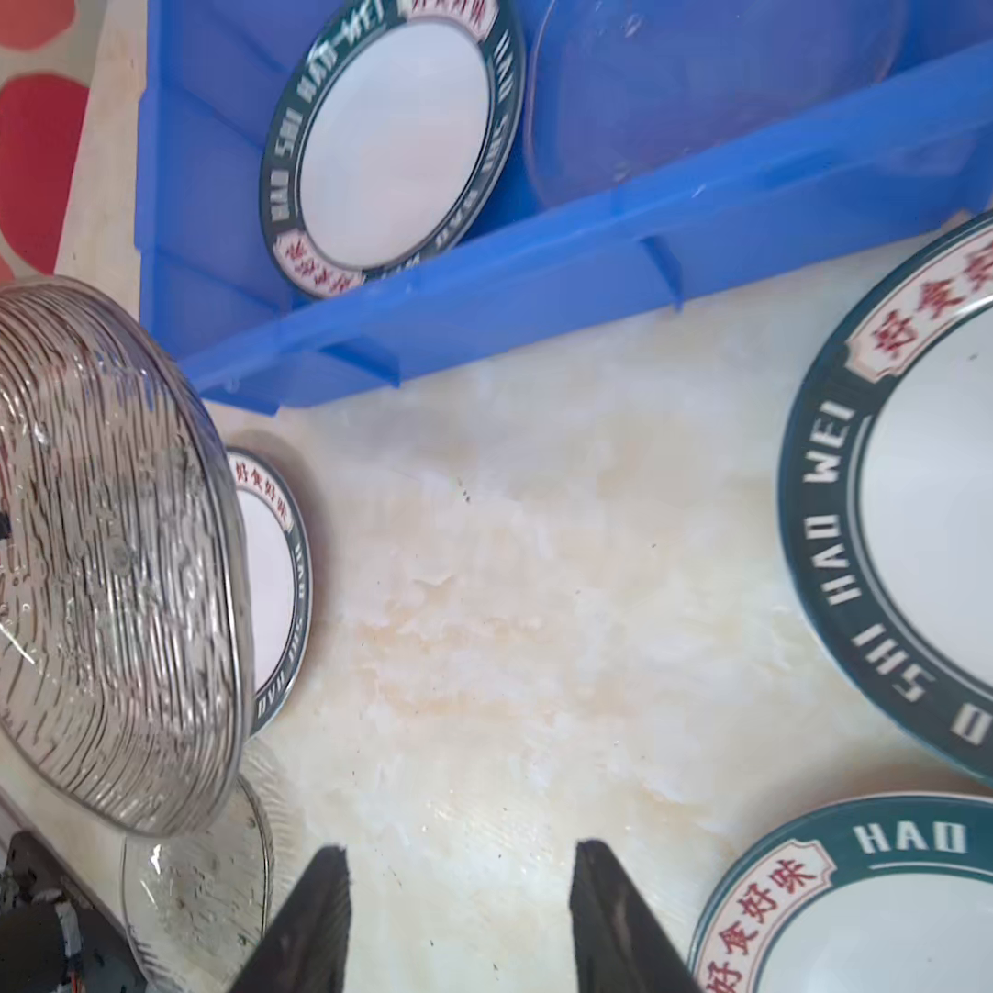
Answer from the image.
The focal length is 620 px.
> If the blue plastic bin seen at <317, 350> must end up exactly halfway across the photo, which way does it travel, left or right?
right
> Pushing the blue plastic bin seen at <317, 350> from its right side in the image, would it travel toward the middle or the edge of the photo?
the edge
